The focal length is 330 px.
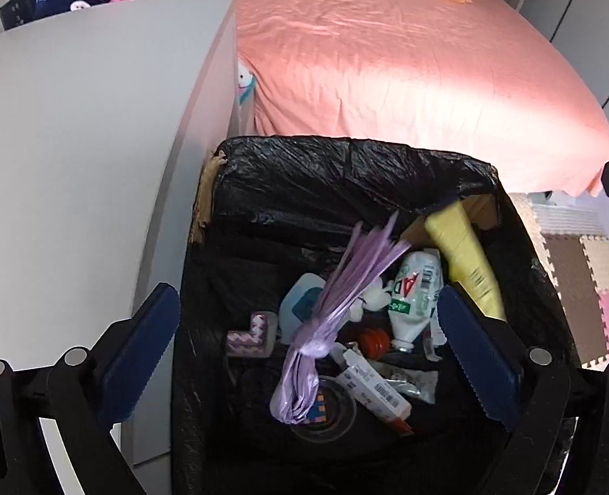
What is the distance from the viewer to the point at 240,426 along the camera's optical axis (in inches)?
14.27

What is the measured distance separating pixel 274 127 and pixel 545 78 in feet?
3.33

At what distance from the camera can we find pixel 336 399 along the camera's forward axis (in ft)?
1.25

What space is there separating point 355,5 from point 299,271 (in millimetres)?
1013

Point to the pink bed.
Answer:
[389,68]

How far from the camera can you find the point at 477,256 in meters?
0.35

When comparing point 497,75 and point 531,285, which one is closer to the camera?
point 531,285

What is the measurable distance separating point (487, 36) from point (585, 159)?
0.62m

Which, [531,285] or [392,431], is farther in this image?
[392,431]

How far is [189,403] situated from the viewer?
19.8cm

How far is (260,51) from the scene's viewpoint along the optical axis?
2.292ft

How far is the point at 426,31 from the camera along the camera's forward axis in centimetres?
87.9

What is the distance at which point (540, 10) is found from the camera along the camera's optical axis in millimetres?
1274

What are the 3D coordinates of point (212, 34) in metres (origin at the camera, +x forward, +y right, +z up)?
(0.266, -0.092, 0.205)

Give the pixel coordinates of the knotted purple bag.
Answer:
[330,323]

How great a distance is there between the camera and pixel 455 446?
1.163 feet

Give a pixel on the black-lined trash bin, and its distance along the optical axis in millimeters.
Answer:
(352, 169), 340 millimeters

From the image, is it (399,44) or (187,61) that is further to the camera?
(399,44)

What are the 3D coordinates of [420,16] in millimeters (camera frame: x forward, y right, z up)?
(935, 426, 829)

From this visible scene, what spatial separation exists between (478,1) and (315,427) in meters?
1.85

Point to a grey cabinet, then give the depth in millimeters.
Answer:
[43,185], 170 millimeters
